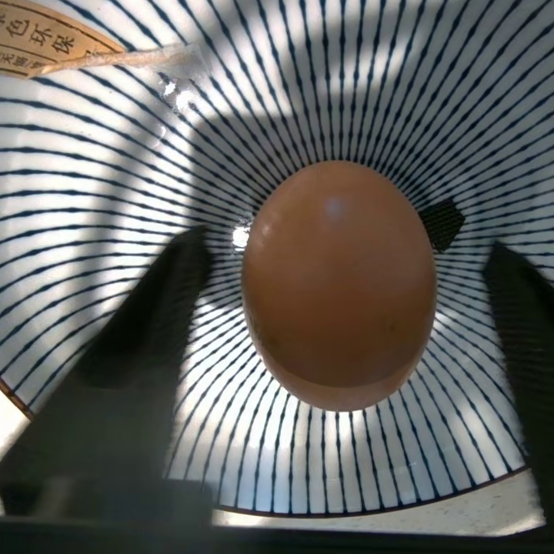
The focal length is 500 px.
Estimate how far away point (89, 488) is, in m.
0.06
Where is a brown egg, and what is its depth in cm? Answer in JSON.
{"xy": [338, 292], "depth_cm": 9.8}
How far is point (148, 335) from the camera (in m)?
0.09
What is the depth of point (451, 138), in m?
0.12
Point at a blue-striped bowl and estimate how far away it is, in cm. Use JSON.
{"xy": [59, 191], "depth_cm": 11.2}
